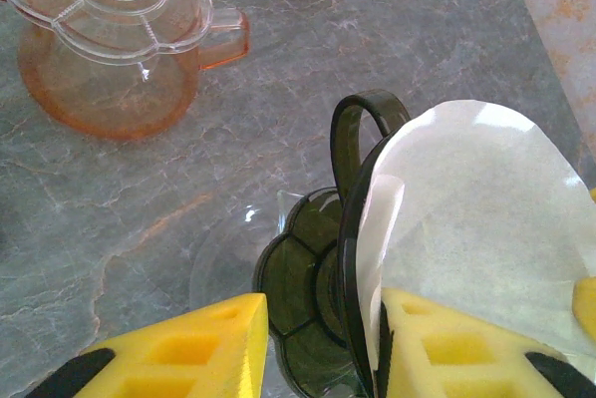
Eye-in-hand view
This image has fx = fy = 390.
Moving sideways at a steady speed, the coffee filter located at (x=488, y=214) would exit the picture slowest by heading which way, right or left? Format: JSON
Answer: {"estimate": "left"}
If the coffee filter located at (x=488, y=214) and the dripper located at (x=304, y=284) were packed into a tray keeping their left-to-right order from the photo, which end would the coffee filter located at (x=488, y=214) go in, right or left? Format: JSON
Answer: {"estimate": "right"}
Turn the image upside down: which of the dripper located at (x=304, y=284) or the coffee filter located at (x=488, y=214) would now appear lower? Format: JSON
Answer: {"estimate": "the coffee filter"}
